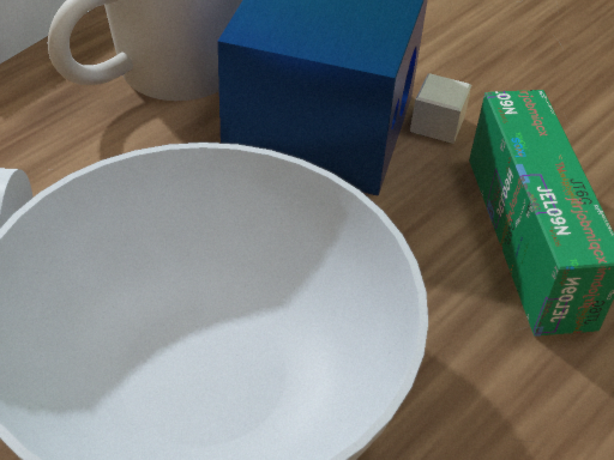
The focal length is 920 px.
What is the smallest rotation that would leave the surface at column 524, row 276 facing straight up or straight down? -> 90 deg
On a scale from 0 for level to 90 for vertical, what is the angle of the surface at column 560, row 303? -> 90 deg
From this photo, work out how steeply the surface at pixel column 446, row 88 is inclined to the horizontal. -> 0 deg
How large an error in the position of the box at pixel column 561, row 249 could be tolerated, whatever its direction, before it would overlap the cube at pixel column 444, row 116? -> 1.3 cm
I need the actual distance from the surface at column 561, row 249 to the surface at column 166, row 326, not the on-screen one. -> 16.1 cm
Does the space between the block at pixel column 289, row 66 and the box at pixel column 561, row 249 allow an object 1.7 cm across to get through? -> yes
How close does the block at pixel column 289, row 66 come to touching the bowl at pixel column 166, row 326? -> 4.1 cm
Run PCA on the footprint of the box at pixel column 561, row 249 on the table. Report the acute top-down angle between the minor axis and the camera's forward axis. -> 83 deg
